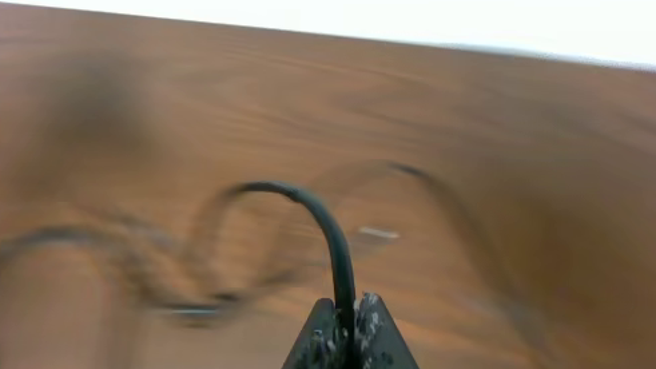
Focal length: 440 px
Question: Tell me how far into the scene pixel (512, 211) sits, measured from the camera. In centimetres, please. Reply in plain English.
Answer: The distance from the camera to pixel (512, 211) comes out to 42 centimetres.

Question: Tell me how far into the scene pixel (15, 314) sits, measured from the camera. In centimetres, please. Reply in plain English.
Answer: The distance from the camera to pixel (15, 314) comes out to 44 centimetres.

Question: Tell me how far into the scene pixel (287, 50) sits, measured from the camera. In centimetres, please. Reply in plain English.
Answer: The distance from the camera to pixel (287, 50) comes out to 56 centimetres.

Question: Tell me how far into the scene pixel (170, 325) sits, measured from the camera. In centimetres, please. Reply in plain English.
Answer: The distance from the camera to pixel (170, 325) comes out to 41 centimetres.

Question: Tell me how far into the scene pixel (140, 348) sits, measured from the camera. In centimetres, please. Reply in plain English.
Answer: The distance from the camera to pixel (140, 348) comes out to 41 centimetres.

